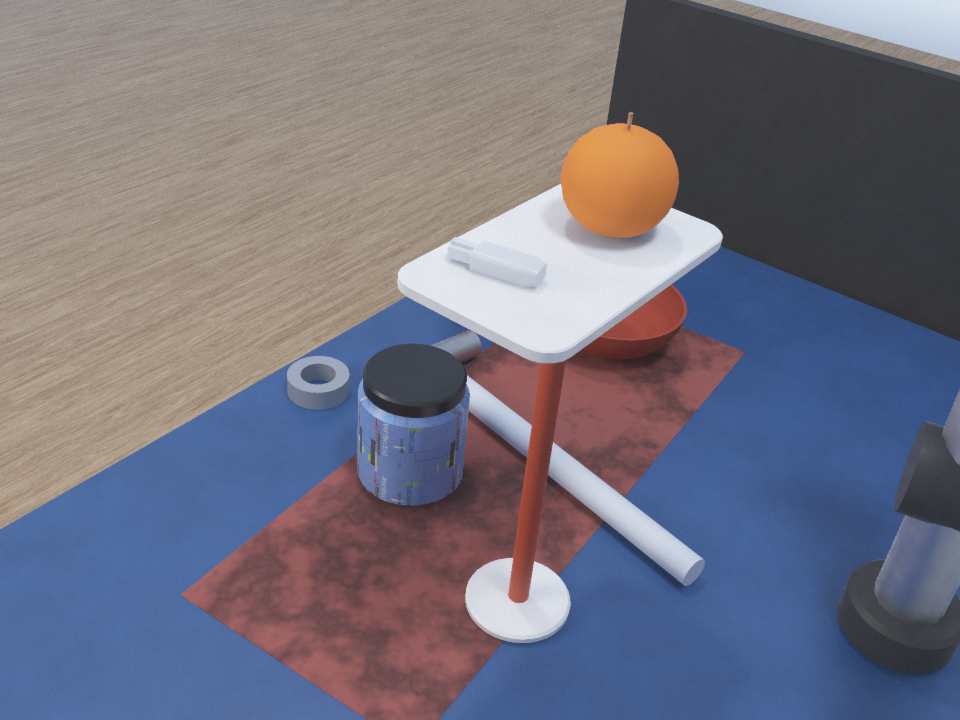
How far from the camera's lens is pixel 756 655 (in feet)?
2.395

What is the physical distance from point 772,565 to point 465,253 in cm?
41.2

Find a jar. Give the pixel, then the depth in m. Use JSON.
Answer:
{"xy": [412, 424], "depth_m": 0.770}

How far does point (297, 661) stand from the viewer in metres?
0.694

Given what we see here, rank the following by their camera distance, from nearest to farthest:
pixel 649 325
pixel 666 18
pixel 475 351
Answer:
pixel 475 351, pixel 649 325, pixel 666 18

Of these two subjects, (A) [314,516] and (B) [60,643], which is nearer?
(B) [60,643]

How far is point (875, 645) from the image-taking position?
2.371 feet

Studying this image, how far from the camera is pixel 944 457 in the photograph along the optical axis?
651 mm

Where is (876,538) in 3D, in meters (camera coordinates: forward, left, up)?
(0.838, -0.326, -0.147)

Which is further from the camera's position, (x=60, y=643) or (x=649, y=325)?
(x=649, y=325)

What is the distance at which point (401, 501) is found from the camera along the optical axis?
814 millimetres

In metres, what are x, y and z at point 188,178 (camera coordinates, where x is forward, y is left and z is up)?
(3.137, 0.898, 0.559)

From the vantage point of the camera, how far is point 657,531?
78.7 cm

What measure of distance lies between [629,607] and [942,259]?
0.610m

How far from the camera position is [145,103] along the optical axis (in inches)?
140.79

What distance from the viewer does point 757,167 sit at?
120.6 centimetres

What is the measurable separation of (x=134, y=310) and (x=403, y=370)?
6.296 ft

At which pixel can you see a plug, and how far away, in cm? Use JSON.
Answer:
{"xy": [499, 262], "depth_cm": 54.0}

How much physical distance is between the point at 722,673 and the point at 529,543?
16.5 centimetres
